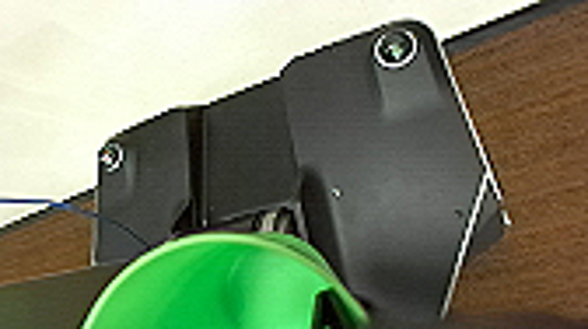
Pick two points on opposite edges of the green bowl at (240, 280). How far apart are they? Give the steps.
Physical size ~ 9.1 cm
Edge pixels: (110, 280), (337, 280)
Apparent size = 337 - 110 = 227 px
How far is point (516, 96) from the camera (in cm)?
57.7
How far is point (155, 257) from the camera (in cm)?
12.6
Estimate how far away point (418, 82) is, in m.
0.42
